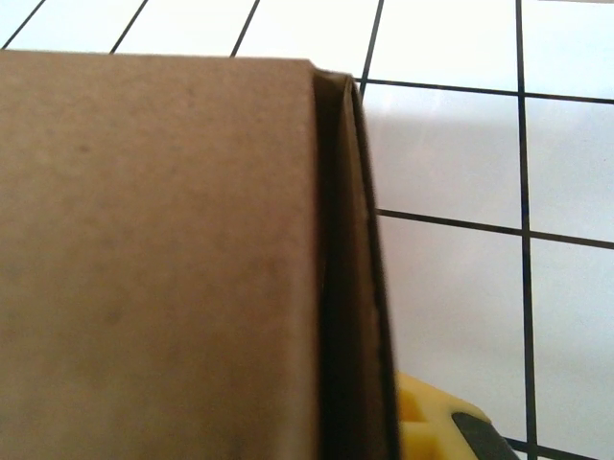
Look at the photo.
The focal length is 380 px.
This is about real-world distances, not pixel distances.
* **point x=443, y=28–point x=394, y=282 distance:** 199 millimetres
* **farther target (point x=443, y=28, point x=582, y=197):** Point x=443, y=28
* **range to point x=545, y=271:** 185 millimetres
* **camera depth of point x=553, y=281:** 183 millimetres
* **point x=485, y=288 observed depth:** 184 millimetres
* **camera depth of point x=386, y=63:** 261 millimetres
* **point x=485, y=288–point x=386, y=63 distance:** 167 millimetres
